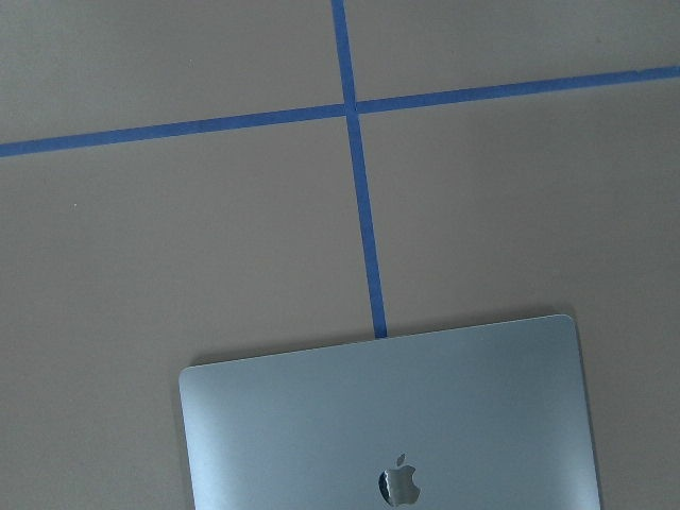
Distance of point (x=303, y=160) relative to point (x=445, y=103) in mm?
~122 mm.

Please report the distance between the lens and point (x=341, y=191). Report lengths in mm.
~390 mm.

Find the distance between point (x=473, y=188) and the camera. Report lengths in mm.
~393 mm.

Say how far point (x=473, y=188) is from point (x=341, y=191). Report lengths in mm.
~105 mm.

